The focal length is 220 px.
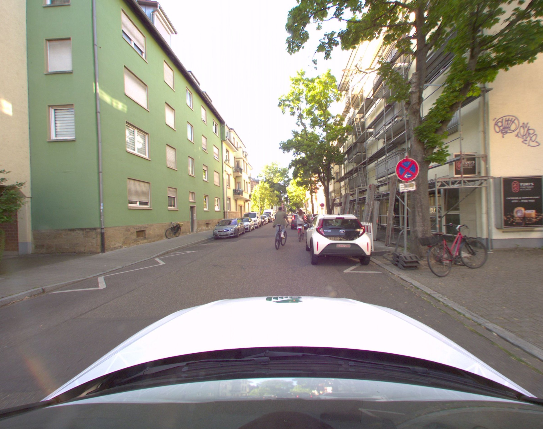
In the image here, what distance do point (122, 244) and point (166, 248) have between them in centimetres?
209

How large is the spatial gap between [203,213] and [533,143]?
2129 centimetres

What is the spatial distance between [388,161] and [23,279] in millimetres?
15598

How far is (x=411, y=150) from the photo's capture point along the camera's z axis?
6229 millimetres

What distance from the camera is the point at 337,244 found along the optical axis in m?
6.17

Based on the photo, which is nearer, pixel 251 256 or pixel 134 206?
pixel 251 256

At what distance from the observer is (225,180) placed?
29.4 metres

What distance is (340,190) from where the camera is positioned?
90.5 ft

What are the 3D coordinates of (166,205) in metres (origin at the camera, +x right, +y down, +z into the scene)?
(-7.17, -0.61, 15.44)

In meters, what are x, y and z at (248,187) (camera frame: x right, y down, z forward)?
(-4.12, -4.85, 39.74)

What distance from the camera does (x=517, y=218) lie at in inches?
256

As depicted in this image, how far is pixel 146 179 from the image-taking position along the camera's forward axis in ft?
43.9

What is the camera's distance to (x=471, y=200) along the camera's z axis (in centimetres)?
753

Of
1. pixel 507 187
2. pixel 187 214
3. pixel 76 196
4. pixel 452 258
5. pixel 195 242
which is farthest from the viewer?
pixel 187 214

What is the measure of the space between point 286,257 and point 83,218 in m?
9.23

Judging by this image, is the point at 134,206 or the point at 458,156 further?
the point at 134,206

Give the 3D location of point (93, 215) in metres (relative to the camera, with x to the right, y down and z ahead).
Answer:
(-7.83, 0.02, 10.03)

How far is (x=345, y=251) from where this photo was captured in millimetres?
6123

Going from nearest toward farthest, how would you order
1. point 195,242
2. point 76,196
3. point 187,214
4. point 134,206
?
point 76,196 < point 134,206 < point 195,242 < point 187,214

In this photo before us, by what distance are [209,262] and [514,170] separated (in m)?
10.5

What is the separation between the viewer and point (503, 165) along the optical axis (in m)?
6.78

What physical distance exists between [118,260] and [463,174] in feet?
42.4

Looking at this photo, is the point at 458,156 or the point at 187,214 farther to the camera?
the point at 187,214
